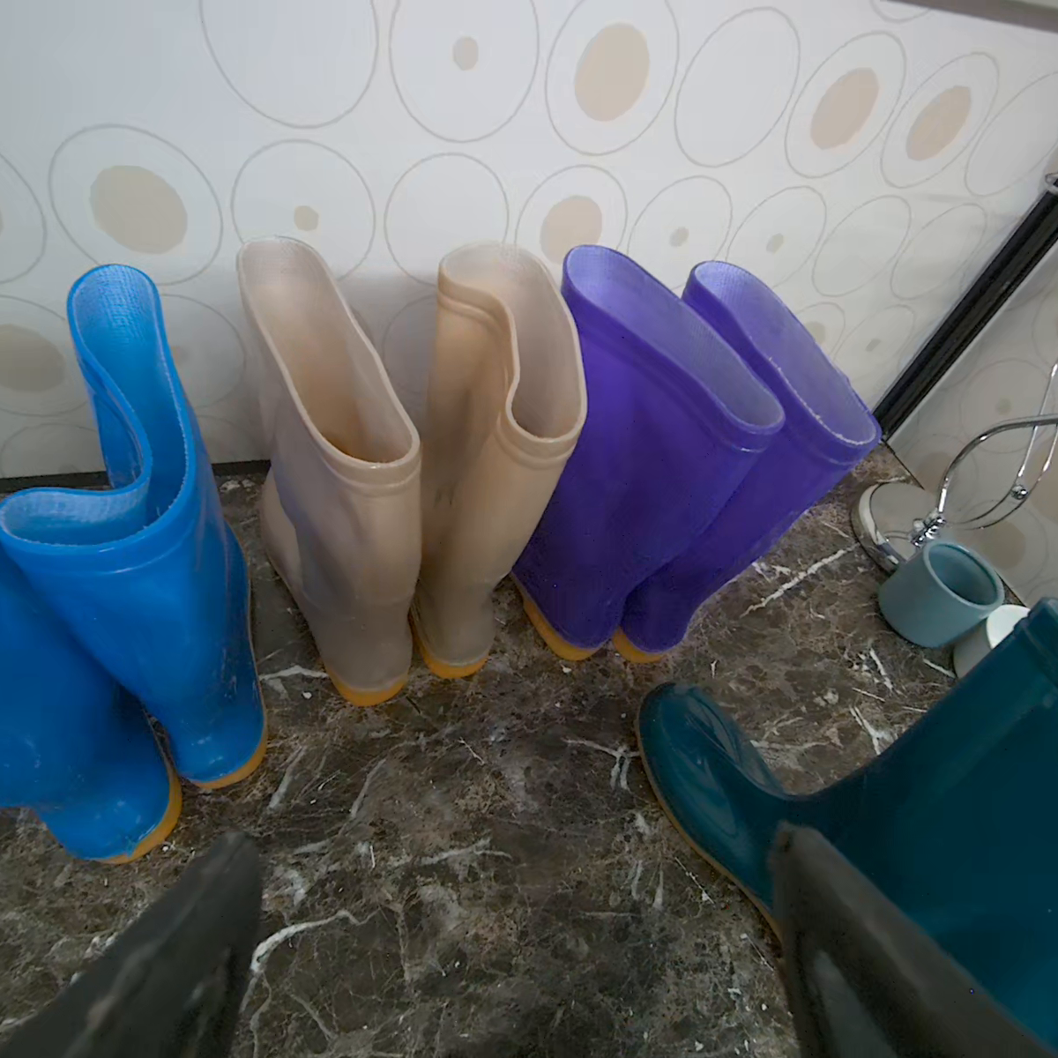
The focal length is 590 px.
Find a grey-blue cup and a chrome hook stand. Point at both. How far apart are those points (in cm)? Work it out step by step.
Grey-blue cup: at (940, 592), depth ≈ 54.0 cm
Chrome hook stand: at (899, 516), depth ≈ 67.4 cm
Offset across the image ≈ 8.5 cm
Depth offset = 67.4 - 54.0 = 13.4 cm
Straight-line distance = √(offset across the image² + depth offset²) = √(8.5² + 13.4²) = 15.9 cm
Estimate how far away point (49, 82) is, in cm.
35.4
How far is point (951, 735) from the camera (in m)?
0.283
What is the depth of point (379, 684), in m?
0.424
